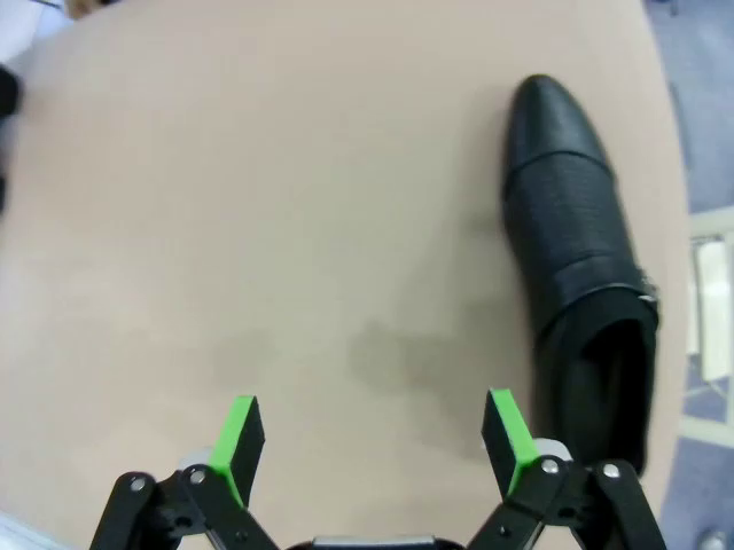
The spot at pixel (x=399, y=280) appears at a camera distance of 28.5 cm.
The spot at pixel (x=575, y=517) appears at a camera distance of 8.5 cm.
The spot at pixel (x=130, y=80) appears at a camera distance of 30.9 cm.
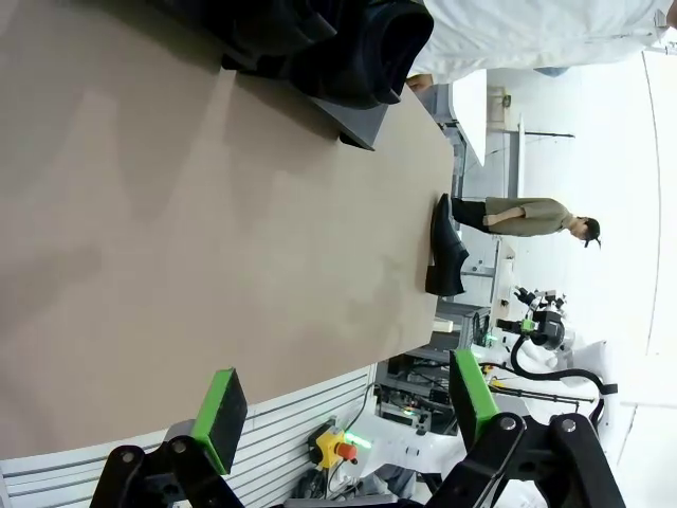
The spot at pixel (x=601, y=130) appears at a camera distance of 349.4 cm.
The spot at pixel (x=385, y=248) appears at a camera distance of 75.2 cm.
The spot at pixel (x=659, y=277) appears at a camera distance of 308.6 cm.
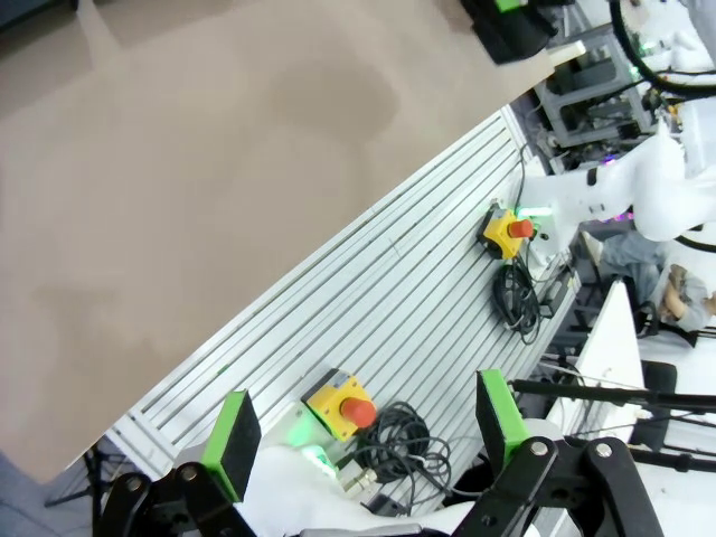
The spot at pixel (x=91, y=187) appears at a camera distance of 31.6 cm.
The spot at pixel (x=250, y=99) appears at a camera distance of 40.8 cm.
The spot at pixel (x=226, y=244) appears at a camera distance of 39.5 cm.
